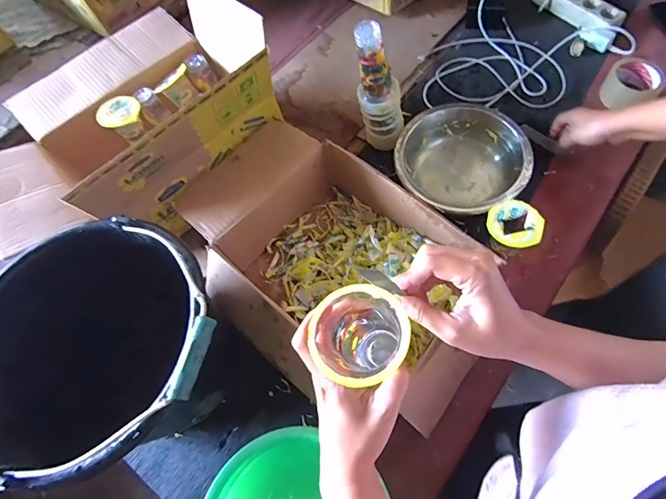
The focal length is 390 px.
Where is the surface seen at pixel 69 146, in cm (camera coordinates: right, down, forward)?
(-45.2, -17.9, 72.1)

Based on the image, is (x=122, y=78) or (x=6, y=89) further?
(x=6, y=89)

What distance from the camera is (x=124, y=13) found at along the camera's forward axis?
3.043ft

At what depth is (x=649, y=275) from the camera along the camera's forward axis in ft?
2.155

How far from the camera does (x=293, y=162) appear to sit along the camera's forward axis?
622 mm

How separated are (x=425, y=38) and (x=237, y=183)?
0.572 metres

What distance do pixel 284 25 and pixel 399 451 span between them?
934 mm

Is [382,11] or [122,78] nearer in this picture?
[122,78]

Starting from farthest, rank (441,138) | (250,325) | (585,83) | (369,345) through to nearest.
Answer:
1. (585,83)
2. (441,138)
3. (250,325)
4. (369,345)

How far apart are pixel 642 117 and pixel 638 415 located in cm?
48.0

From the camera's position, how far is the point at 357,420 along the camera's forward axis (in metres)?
0.281

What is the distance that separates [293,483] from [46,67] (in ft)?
3.350

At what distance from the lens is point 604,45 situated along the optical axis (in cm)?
78.6

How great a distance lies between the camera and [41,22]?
1023mm

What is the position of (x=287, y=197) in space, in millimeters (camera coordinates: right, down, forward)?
(-69, -83, 631)

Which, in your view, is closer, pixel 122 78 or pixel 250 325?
pixel 250 325

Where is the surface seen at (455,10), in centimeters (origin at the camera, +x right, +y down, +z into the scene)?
(28.4, -54.9, 88.2)

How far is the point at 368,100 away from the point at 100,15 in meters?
0.656

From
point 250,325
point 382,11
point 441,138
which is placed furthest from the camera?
point 382,11

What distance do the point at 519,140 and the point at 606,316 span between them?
0.392 metres

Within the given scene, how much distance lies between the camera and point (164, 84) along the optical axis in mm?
746

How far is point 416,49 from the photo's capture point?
858mm

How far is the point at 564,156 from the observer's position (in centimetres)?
67.6
